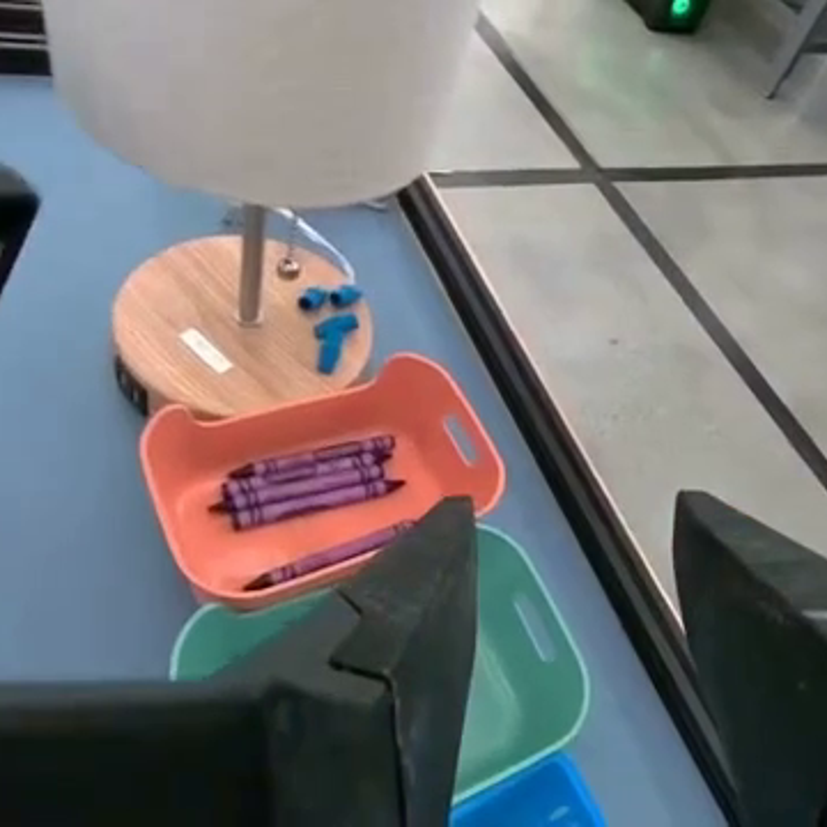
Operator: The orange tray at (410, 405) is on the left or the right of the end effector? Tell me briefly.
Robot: Left, that's it.
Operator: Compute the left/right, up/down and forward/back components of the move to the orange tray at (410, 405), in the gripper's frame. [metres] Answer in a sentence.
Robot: In the tool frame, the offset from the fingertips to the orange tray at (410, 405) is 0.058 metres to the left, 0.087 metres down and 0.292 metres forward.
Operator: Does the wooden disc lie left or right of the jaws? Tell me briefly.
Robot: Should be left.
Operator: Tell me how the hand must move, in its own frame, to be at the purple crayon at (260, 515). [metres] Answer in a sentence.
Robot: Go 0.128 metres to the left, 0.125 metres down and 0.235 metres forward.
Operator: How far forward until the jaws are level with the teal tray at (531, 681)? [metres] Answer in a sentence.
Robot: That'd be 0.184 metres.
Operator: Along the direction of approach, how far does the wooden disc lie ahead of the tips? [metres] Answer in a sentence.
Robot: It's 0.277 metres.
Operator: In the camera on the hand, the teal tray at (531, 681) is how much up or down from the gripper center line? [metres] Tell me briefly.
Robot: Target offset 0.184 metres down.
